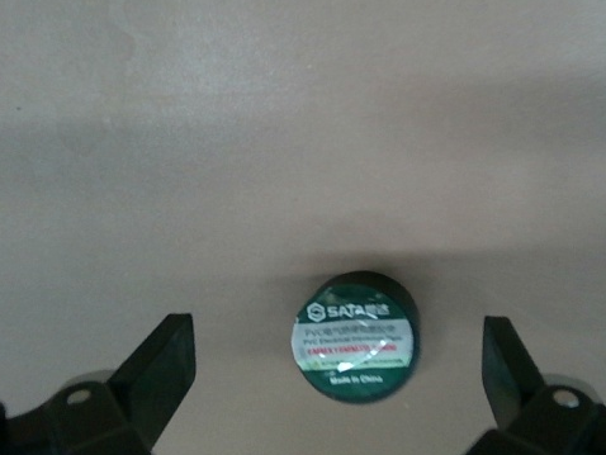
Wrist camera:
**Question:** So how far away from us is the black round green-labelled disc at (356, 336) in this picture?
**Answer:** approx. 19.8 cm

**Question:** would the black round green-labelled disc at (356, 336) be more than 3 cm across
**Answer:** yes

